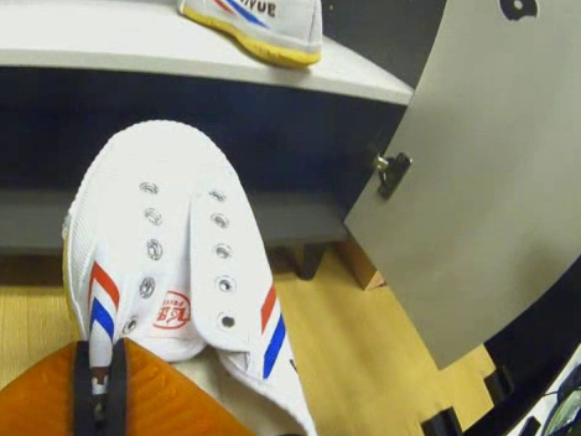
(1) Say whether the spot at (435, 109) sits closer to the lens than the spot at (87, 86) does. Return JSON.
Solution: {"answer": true}
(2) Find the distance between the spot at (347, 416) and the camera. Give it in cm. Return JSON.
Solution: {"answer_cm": 42.1}
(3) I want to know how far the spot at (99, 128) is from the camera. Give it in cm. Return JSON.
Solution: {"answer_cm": 44.8}
